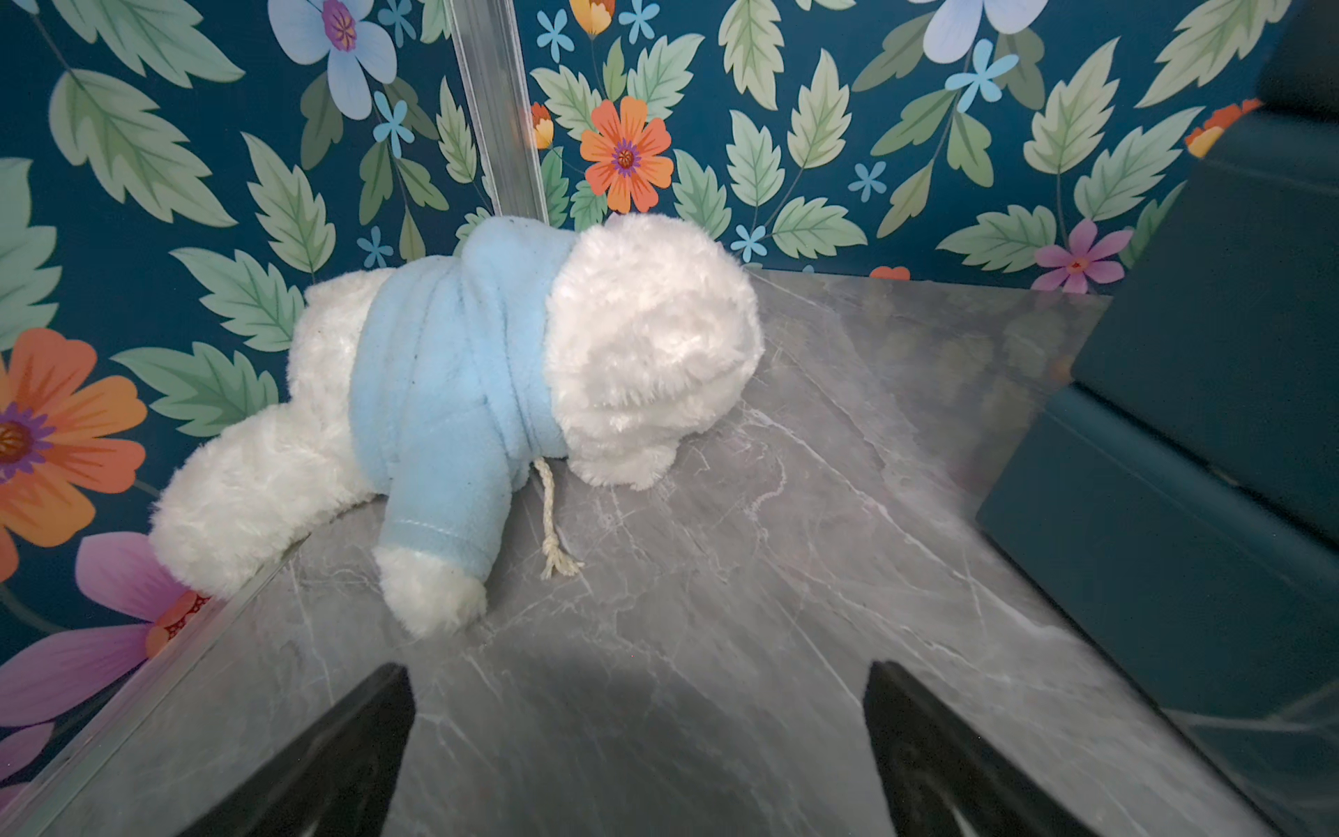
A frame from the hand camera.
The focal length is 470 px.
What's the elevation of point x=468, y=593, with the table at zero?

3.0 cm.

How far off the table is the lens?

18.4 cm.

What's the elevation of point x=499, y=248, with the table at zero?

11.2 cm.

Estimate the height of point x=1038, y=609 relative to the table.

0.0 cm.

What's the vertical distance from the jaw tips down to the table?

8.4 cm.

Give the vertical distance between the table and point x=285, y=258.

8.2 cm.

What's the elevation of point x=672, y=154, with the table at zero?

7.6 cm.

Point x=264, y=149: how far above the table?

13.2 cm.

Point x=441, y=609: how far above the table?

2.9 cm.

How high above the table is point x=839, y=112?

10.6 cm.

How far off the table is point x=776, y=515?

0.0 cm.

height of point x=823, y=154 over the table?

7.9 cm.

